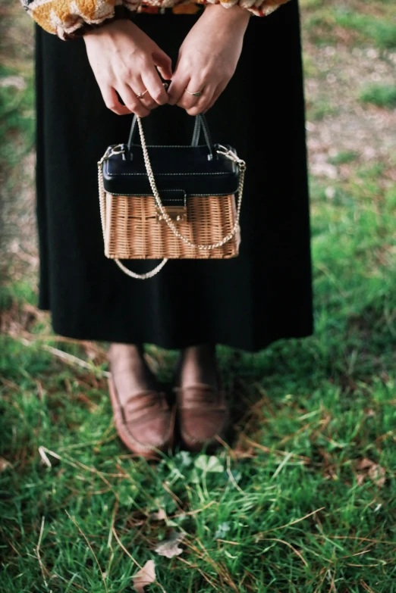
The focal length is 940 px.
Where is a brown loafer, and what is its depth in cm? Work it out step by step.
Position in the image: (143, 421)
Endpoints: (111, 379), (164, 450)
Size in the image = sqrt((164 - 111)^2 + (450 - 379)^2) = 89 px
Actual size: about 15.2 cm
Distance = focal length * actual size / size in the image = 940 * 15.2 / 89 = 160.5 cm
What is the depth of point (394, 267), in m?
2.00
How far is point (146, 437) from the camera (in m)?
1.58
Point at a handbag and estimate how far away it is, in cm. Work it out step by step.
Position in the image: (171, 199)
Endpoints: (101, 211), (242, 188)
Size in the image = sqrt((242 - 101)^2 + (211 - 188)^2) = 143 px
Actual size: about 19.4 cm
Distance = focal length * actual size / size in the image = 940 * 19.4 / 143 = 127.5 cm
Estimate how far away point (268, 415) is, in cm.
165.1
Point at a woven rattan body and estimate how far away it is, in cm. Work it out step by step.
Position in the image: (159, 238)
Endpoints: (106, 229), (238, 232)
Size in the image = sqrt((238 - 106)^2 + (232 - 229)^2) = 132 px
Actual size: about 18.1 cm
Distance = focal length * actual size / size in the image = 940 * 18.1 / 132 = 128.9 cm
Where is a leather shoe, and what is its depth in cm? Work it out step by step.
Position in the image: (201, 416)
Endpoints: (199, 383), (203, 447)
Size in the image = sqrt((203 - 199)^2 + (447 - 383)^2) = 64 px
Actual size: about 11.1 cm
Distance = focal length * actual size / size in the image = 940 * 11.1 / 64 = 163.0 cm
